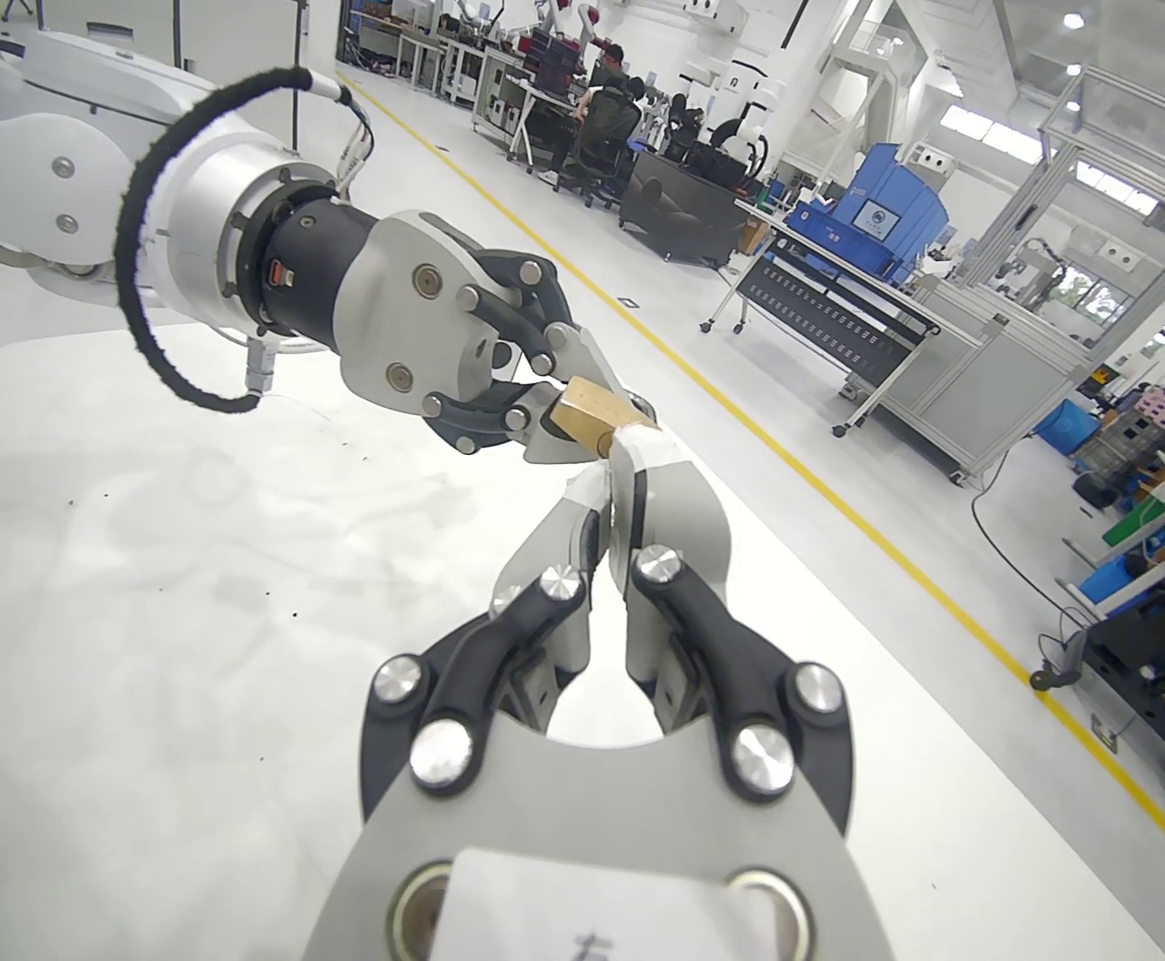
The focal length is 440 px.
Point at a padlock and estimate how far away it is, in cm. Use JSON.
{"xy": [588, 410], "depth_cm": 15.1}
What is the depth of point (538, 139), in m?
4.20
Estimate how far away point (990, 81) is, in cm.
422.2
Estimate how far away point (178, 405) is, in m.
0.34
